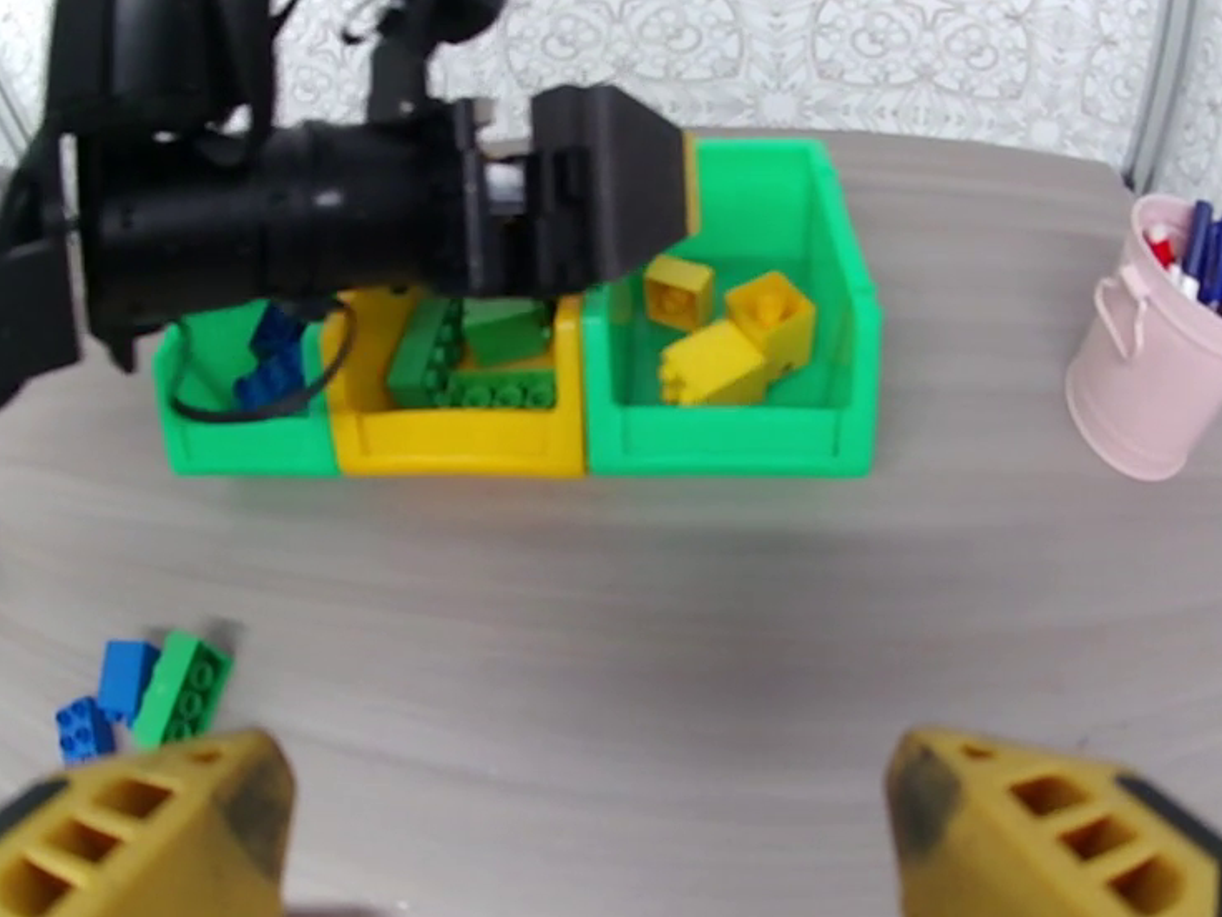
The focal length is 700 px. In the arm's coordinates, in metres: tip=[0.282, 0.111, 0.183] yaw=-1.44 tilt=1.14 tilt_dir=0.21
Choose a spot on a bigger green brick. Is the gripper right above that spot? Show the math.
Bigger green brick: at (190, 675)
Going straight down, the gripper lands at: (683, 845)
Offset right in the picture ≈ -0.221 m
Offset up in the picture ≈ 0.059 m
Picture right, in the arm's axes = (cos(yaw), sin(yaw)) = (cos(-1.44), sin(-1.44)) = (0.130, -0.991)
Picture up, in the arm's axes = (-sin(yaw), cos(yaw)) = (0.991, 0.130)
Move = offset right × picture right + offset up × picture up = -0.221 × (0.130, -0.991) + 0.059 × (0.991, 0.130) = (0.030, 0.227) m
New position = tip + move = (0.282, 0.111) + (0.030, 0.227) = (0.312, 0.338) m
Length of the move = √(0.030² + 0.227²) = 0.229 m
Lined up (within 0.02 m)? 0.229 ≥ 0.02, so no
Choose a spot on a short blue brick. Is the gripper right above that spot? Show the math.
Short blue brick: at (130, 662)
Going straight down, the gripper lands at: (683, 845)
Offset right in the picture ≈ -0.260 m
Offset up in the picture ≈ 0.059 m
Picture right, in the arm's axes = (cos(yaw), sin(yaw)) = (cos(-1.44), sin(-1.44)) = (0.130, -0.991)
Picture up, in the arm's axes = (-sin(yaw), cos(yaw)) = (0.991, 0.130)
Move = offset right × picture right + offset up × picture up = -0.260 × (0.130, -0.991) + 0.059 × (0.991, 0.130) = (0.025, 0.265) m
New position = tip + move = (0.282, 0.111) + (0.025, 0.265) = (0.307, 0.376) m
Length of the move = √(0.025² + 0.265²) = 0.266 m
Lined up (within 0.02 m)? 0.266 ≥ 0.02, so no
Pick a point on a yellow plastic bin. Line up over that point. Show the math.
Yellow plastic bin: at (379, 441)
Going straight down, the gripper lands at: (683, 845)
Offset right in the picture ≈ -0.125 m
Offset up in the picture ≈ 0.171 m
Picture right, in the arm's axes = (cos(yaw), sin(yaw)) = (cos(-1.44), sin(-1.44)) = (0.130, -0.991)
Picture up, in the arm's axes = (-sin(yaw), cos(yaw)) = (0.991, 0.130)
Move = offset right × picture right + offset up × picture up = -0.125 × (0.130, -0.991) + 0.171 × (0.991, 0.130) = (0.153, 0.146) m
New position = tip + move = (0.282, 0.111) + (0.153, 0.146) = (0.435, 0.257) m
Length of the move = √(0.153² + 0.146²) = 0.211 m
Lined up before the move (within 0.02 m)? 0.211 ≥ 0.02, so no
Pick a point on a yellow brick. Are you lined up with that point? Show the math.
Yellow brick: at (711, 366)
Going straight down, the gripper lands at: (683, 845)
Offset right in the picture ≈ 0.027 m
Offset up in the picture ≈ 0.198 m
Picture right, in the arm's axes = (cos(yaw), sin(yaw)) = (cos(-1.44), sin(-1.44)) = (0.130, -0.991)
Picture up, in the arm's axes = (-sin(yaw), cos(yaw)) = (0.991, 0.130)
Move = offset right × picture right + offset up × picture up = 0.027 × (0.130, -0.991) + 0.198 × (0.991, 0.130) = (0.200, -0.001) m
New position = tip + move = (0.282, 0.111) + (0.200, -0.001) = (0.482, 0.110) m
Length of the move = √(0.200² + (-0.001)²) = 0.200 m
Lined up (within 0.02 m)? 0.200 ≥ 0.02, so no
